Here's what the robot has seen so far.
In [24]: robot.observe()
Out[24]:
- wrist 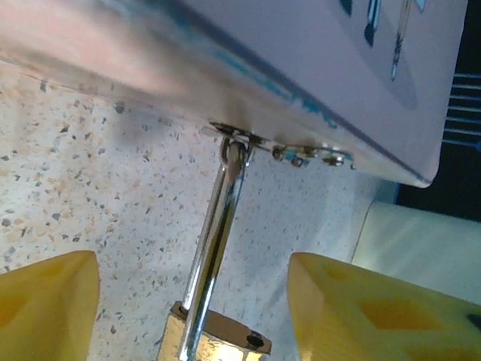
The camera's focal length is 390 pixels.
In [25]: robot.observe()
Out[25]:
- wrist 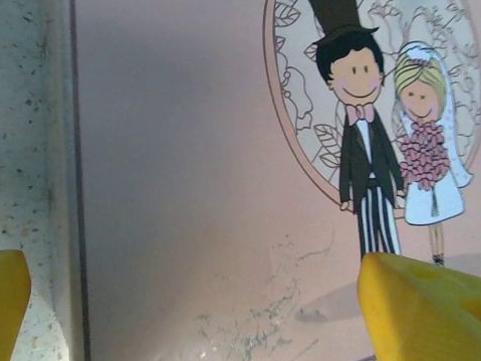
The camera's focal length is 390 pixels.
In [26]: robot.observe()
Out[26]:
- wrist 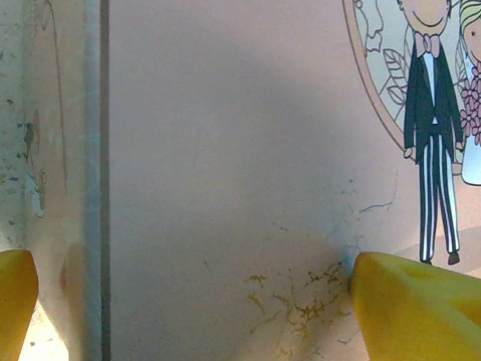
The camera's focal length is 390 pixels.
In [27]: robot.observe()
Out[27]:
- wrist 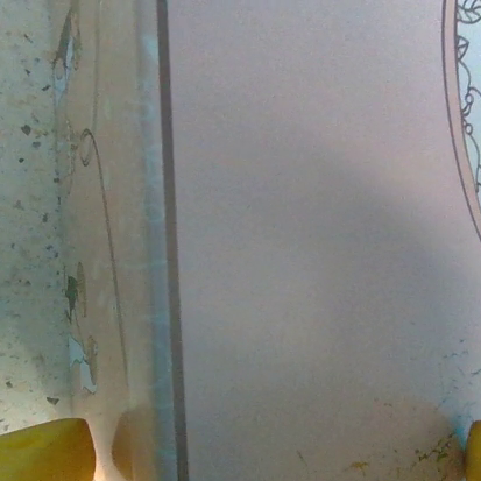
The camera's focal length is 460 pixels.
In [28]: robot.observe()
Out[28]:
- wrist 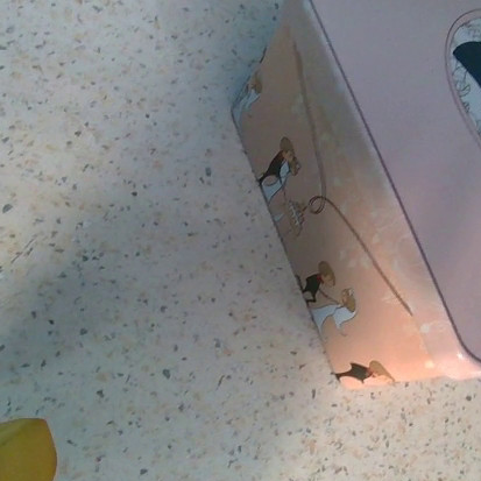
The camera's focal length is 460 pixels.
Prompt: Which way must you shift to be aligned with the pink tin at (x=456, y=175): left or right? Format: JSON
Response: {"estimate": "right"}

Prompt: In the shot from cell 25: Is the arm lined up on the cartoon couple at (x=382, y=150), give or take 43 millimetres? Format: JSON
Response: {"estimate": false}

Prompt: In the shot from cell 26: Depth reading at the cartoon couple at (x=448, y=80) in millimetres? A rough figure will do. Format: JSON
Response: {"estimate_mm": 116}

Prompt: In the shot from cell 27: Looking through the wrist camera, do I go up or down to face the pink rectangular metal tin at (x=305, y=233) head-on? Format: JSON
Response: {"estimate": "up"}

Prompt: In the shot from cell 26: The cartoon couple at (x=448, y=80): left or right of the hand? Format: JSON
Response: {"estimate": "right"}

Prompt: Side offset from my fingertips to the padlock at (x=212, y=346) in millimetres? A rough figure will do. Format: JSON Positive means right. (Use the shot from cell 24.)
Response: {"right_mm": 5}

